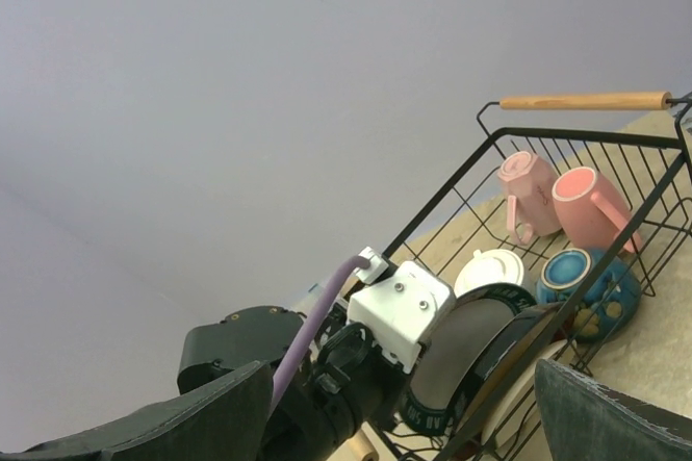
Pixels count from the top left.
Question: How far to the left or right of where the gripper is pointing is the blue bowl at (612, 295)? Report lengths in mm.
Answer: right: 231

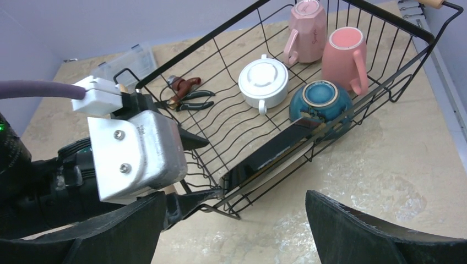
Question: How far to the left or right of where the gripper is pointing is the rack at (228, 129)? Report lengths in mm.
Answer: left: 14

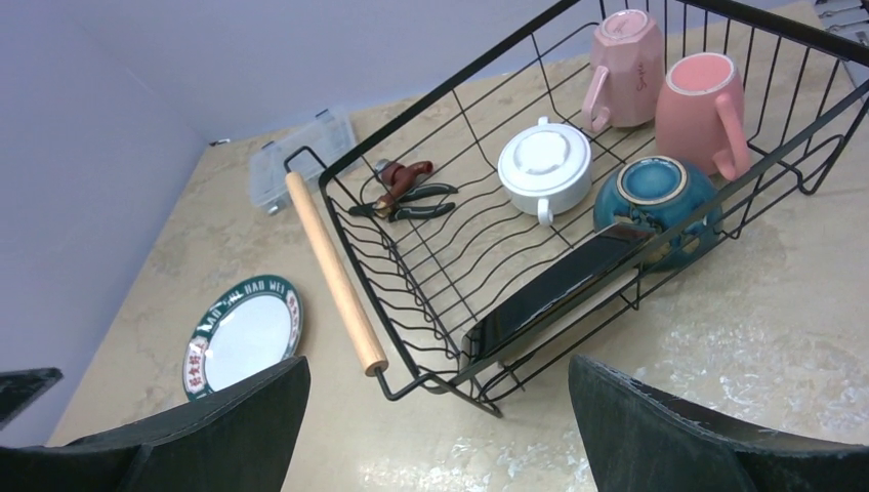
Question: How far to the left or right of where the gripper is pointing is the blue bowl at (656, 200)? Report lengths in mm.
Answer: right: 199

